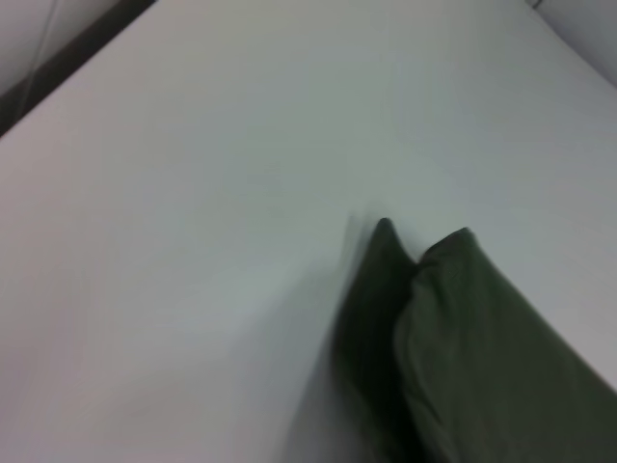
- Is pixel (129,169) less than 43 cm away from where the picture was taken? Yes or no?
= Yes.
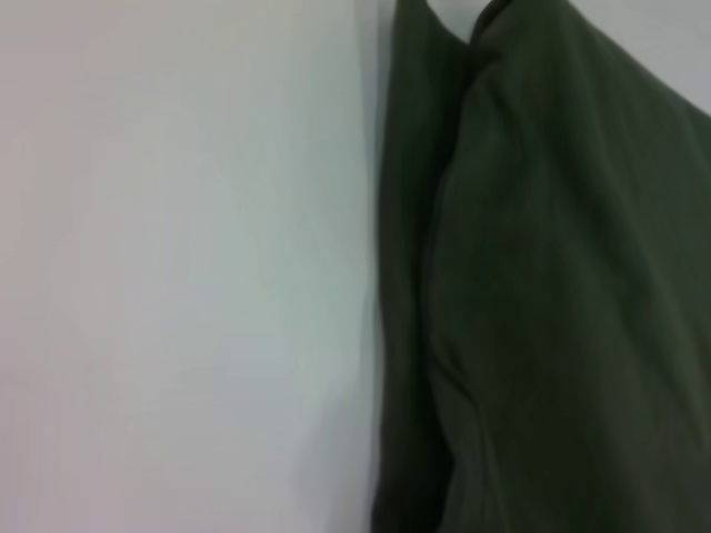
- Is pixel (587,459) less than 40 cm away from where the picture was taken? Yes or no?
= Yes.
